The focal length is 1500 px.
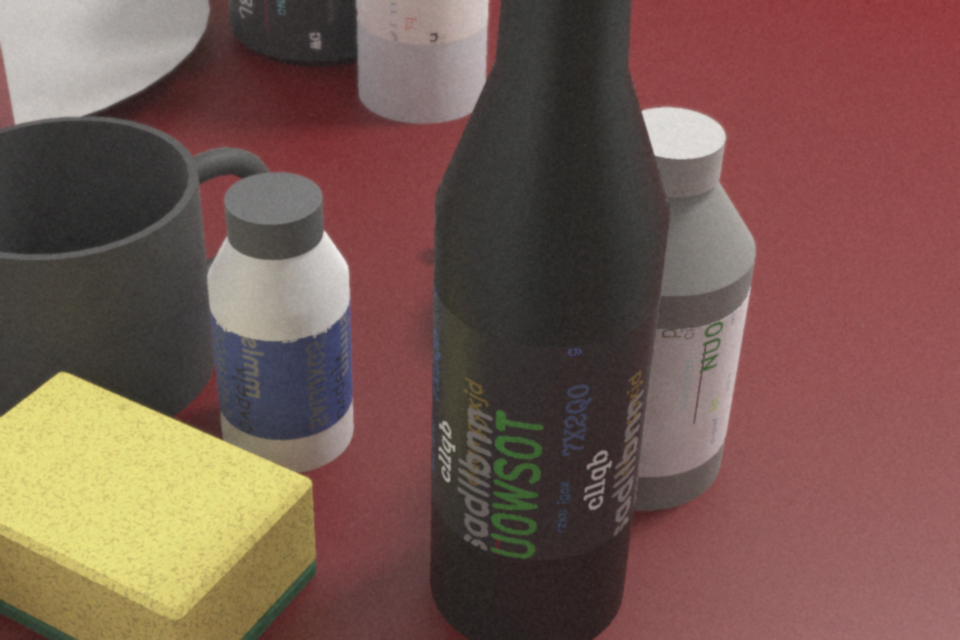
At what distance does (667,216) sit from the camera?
37.7cm

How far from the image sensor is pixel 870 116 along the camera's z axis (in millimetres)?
709

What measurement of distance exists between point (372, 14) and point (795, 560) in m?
0.32

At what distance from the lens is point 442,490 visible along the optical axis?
42.4 centimetres

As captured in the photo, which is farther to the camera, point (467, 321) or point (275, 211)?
point (275, 211)

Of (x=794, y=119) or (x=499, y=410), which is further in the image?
(x=794, y=119)

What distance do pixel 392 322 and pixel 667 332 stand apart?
15.1 centimetres

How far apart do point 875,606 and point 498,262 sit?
18.4 centimetres

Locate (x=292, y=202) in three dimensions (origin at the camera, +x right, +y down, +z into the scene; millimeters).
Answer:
(-57, -36, 460)

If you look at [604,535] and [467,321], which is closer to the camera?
[467,321]

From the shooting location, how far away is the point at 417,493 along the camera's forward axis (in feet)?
1.63

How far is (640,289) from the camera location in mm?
374

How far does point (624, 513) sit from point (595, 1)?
0.16m

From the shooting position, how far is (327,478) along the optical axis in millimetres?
500

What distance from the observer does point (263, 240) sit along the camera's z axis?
454mm

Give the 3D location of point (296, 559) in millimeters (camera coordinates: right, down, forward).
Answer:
(-55, 71, 449)

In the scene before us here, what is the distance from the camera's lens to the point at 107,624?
0.42 metres

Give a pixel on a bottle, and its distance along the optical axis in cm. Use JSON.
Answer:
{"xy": [281, 325], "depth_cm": 46.4}
